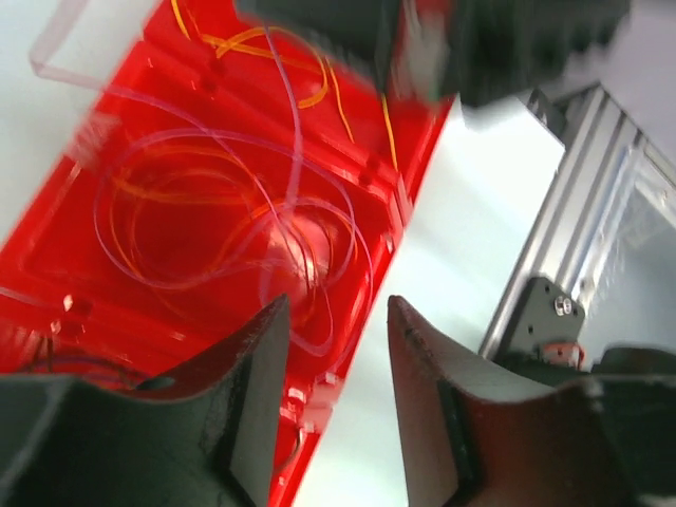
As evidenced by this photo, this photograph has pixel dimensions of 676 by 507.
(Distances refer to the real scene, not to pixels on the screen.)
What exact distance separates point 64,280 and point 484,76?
176 millimetres

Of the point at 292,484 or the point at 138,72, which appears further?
the point at 292,484

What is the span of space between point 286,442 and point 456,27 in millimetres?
233

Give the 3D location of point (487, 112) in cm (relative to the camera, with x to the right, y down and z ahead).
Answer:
(2.6, -2.6, 7.3)

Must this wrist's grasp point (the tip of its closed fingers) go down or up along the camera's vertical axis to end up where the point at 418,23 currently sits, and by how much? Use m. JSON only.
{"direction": "up", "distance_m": 0.056}

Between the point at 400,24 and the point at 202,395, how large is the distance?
0.07 metres

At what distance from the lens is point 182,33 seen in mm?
187

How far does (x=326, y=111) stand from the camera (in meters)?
0.30

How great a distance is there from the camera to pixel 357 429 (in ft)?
0.96

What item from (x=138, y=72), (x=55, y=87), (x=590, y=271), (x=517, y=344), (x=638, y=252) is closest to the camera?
(x=138, y=72)

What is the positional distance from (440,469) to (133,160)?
0.646ft

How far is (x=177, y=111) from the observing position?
20.0 cm

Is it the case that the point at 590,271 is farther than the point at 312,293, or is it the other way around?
the point at 590,271

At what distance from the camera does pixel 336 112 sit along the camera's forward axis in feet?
0.98

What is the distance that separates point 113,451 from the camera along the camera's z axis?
3.9 centimetres

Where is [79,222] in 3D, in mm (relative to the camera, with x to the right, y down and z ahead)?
(-114, -15, 178)

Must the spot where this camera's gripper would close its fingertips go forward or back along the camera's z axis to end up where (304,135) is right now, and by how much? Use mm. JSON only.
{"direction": "forward", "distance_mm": 60}

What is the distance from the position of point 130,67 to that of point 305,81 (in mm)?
138

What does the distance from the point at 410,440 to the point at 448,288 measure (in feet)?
0.82

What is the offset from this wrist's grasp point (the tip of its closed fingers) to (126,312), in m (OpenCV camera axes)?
(-0.088, 0.005, 0.022)

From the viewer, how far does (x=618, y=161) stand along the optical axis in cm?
42.0

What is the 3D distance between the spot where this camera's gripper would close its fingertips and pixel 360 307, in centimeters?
10.6

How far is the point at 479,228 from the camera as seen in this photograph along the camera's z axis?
1.147ft

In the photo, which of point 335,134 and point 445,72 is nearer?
point 445,72

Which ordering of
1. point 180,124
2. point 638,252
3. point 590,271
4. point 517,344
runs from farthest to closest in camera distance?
point 638,252, point 590,271, point 517,344, point 180,124

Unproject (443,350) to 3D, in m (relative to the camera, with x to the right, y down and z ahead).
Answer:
(0.023, 0.021, 0.095)

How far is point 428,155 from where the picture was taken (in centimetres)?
28.9
